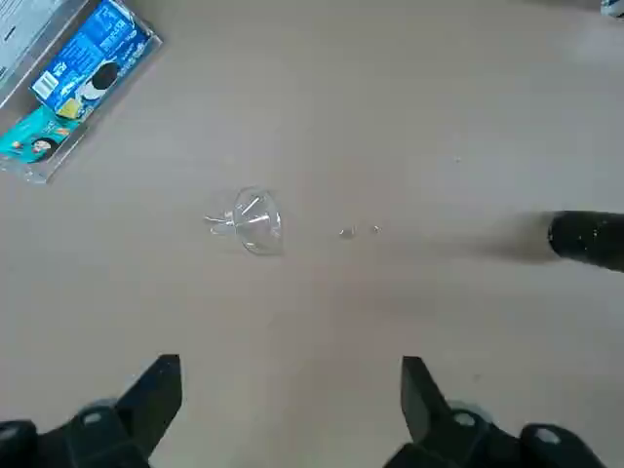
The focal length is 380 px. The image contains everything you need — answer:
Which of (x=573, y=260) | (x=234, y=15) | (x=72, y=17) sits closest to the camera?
(x=72, y=17)

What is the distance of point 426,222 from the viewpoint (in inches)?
25.97

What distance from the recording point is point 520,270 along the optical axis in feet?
2.214

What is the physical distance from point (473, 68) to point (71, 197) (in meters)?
0.712

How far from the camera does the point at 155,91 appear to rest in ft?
2.034

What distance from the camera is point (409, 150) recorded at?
0.643 m

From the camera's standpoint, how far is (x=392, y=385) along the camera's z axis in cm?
69.7

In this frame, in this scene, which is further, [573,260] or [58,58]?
[573,260]

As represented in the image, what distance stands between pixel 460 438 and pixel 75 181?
71.6 cm

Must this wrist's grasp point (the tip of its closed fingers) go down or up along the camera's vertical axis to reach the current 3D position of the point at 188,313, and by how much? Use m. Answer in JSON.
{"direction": "down", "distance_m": 0.081}

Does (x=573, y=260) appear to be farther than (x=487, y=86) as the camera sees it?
Yes

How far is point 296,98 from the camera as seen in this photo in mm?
627

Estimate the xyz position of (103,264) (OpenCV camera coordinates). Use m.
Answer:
(-0.366, 0.044, 0.656)

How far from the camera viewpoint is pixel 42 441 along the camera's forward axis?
0.317 feet

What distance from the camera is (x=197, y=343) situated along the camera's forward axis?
0.678m

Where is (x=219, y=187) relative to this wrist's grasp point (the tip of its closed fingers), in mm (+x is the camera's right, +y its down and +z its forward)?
(-151, -139, 487)

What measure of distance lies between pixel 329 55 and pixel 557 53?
38.2 cm

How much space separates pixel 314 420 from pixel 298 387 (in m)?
0.073

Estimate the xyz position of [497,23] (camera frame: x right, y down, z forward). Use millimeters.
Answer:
(304, -356, 619)

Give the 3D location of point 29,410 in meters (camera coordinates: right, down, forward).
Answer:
(-0.520, 0.314, 0.687)

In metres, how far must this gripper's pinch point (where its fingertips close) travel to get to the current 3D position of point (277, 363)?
0.561

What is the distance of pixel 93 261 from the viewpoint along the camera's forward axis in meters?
0.654

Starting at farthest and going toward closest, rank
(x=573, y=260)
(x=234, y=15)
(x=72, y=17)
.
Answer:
(x=573, y=260), (x=234, y=15), (x=72, y=17)

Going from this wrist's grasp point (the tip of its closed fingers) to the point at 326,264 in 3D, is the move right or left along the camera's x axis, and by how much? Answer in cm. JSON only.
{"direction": "right", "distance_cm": 3.0}

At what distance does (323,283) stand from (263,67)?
1.235 feet

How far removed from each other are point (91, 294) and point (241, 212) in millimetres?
305
